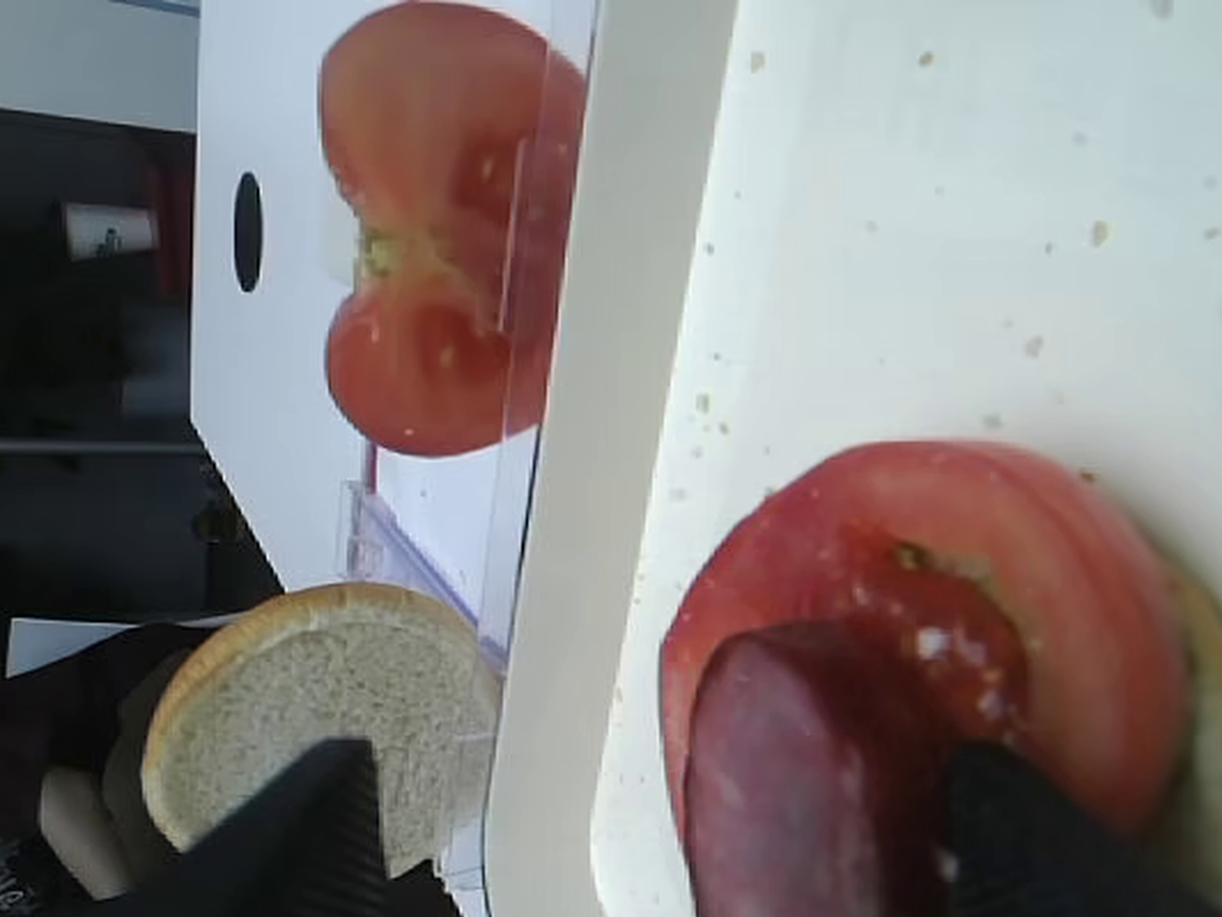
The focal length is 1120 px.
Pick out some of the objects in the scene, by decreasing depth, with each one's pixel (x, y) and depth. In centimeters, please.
- white tray: [267, 417]; 54.7 cm
- clear plastic container: [451, 529]; 35.0 cm
- bread bun: [398, 669]; 27.8 cm
- red tomato slice: [453, 132]; 22.9 cm
- red tomato slice: [1066, 605]; 12.1 cm

